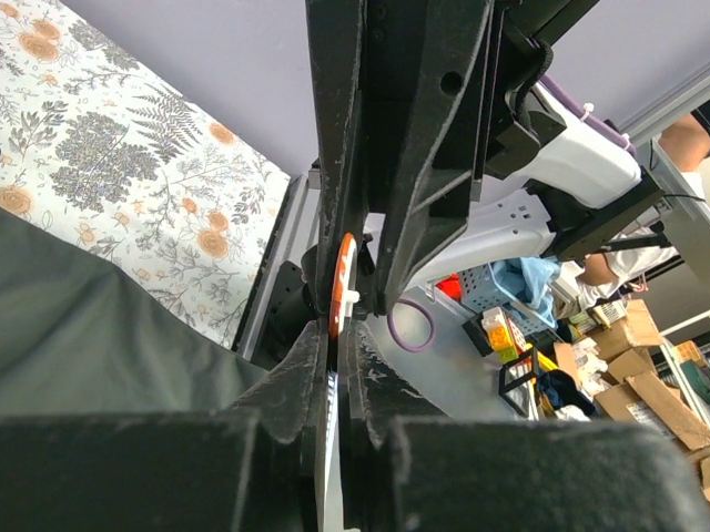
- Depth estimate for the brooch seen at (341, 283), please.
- 0.133 metres
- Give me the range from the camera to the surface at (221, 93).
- 0.708 metres
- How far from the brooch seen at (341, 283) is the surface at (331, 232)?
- 0.026 metres
